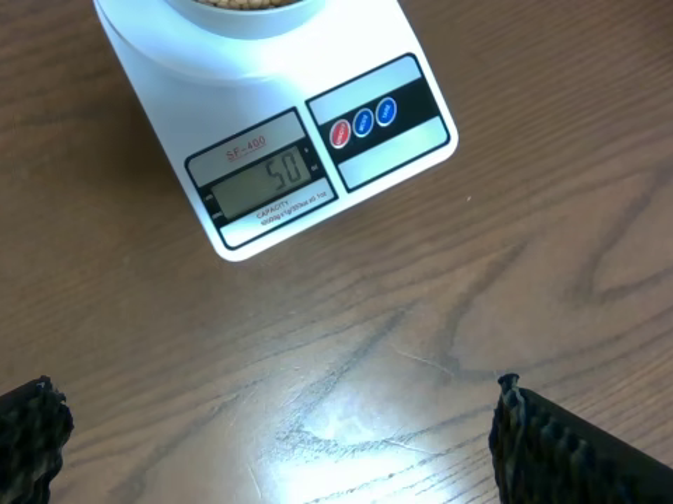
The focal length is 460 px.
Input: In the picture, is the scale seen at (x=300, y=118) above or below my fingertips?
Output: Above
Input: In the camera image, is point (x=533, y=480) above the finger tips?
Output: No
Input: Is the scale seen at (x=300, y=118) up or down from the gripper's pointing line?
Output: Up
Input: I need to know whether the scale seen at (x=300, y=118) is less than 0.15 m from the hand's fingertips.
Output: No
